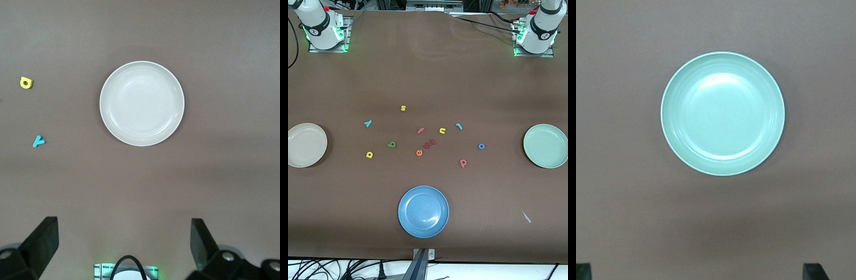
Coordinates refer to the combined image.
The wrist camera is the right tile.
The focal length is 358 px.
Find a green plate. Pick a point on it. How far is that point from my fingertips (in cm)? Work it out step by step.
Where the fingertips would meet: pixel (698, 270), depth ≈ 16.4 cm
Green plate: pixel (723, 113), depth ≈ 58.4 cm
Ahead = object depth - fingertip depth = 58.4 - 16.4 = 42.0 cm
Right of the fingertips ≈ 1.4 cm
Down from the fingertips ≈ -9.8 cm
Total distance = √(ahead² + right² + down²) = √(42.0² + 1.4² + (-9.8)²) = 43.2 cm
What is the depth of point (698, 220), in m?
0.617
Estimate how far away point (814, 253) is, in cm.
60.9
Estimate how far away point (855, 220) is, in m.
0.597
